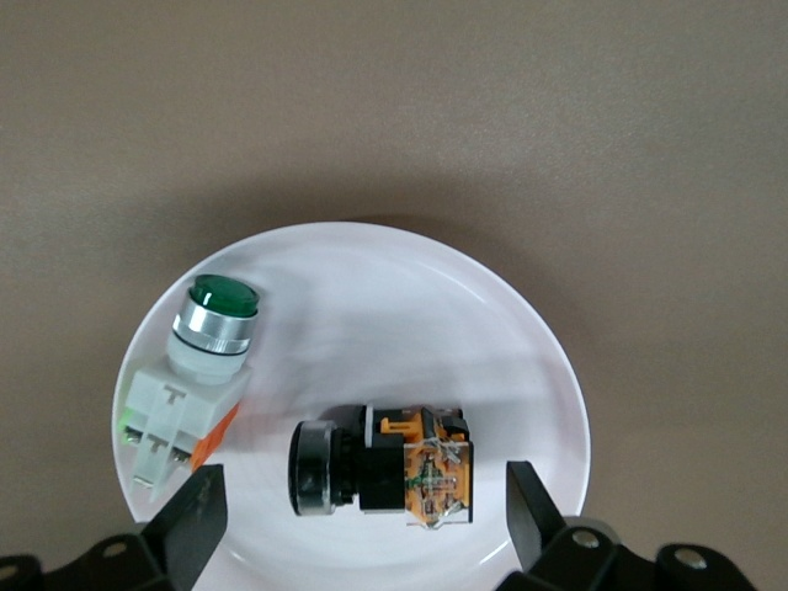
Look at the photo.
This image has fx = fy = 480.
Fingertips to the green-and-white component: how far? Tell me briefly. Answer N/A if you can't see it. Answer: Distance from the fingertips to the green-and-white component: 68 millimeters.
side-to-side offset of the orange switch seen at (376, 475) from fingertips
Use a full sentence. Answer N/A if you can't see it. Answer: To line the gripper up with the orange switch seen at (376, 475), it needs to move 3 millimeters to the right.
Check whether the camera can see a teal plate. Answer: No
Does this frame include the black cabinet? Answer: No
